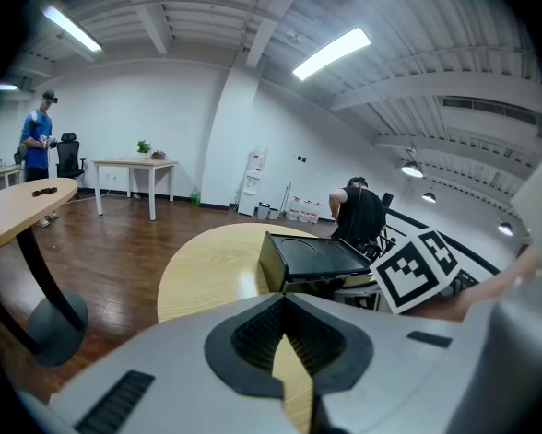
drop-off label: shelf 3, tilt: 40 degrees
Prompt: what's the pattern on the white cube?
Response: it has black and white blocky square markers on its faces.

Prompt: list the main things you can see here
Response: gripper, round tables, dark box-like object, marker cube, people, office chair, white desk, plant, ceiling lights

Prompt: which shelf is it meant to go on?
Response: it's meant to go on shelf 3.

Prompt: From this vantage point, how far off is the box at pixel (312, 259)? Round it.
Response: ~26 centimetres

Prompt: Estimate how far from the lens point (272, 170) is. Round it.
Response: ~274 centimetres

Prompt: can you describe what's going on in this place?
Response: it's a wide, fisheye view of a big white room with a dark wood floor and bright ceiling lights. a gripper is pointed at a round wooden table with a dark box-like thing on it, and a hand is near a cube with black and white markers. one person in a blue top stands off to the left, and another in black is further back with their head down.

